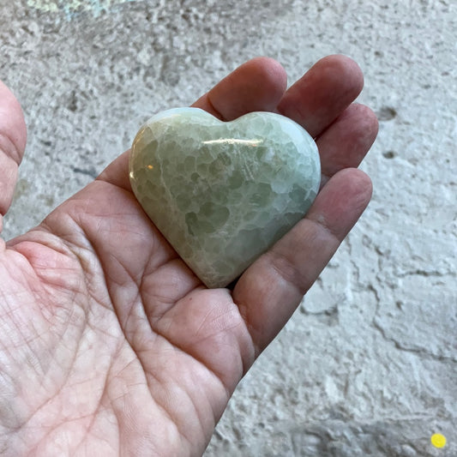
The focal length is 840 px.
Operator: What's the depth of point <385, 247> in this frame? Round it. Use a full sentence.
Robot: The distance between the lens and point <385, 247> is 14 inches.
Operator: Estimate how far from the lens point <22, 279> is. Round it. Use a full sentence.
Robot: Looking through the camera, point <22, 279> is about 10 inches away.
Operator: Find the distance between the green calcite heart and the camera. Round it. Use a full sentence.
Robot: Measured from the camera, the green calcite heart is 11 inches away.
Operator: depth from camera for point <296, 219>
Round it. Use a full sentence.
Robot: Looking through the camera, point <296, 219> is about 11 inches away.
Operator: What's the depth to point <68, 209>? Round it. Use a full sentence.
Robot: From the lens, point <68, 209> is about 11 inches away.
